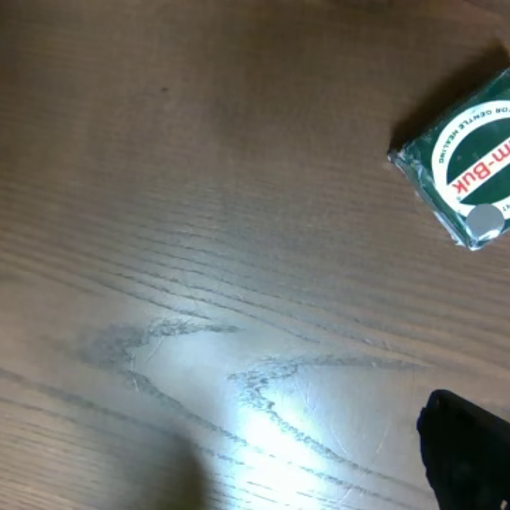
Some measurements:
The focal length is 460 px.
the green round-label Zam-Buk tin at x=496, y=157 height off gripper centerline, wrist view - up by 19 mm
the green round-label Zam-Buk tin z-depth - 214 mm
lateral gap from the fingertips to the green round-label Zam-Buk tin - right by 143 mm
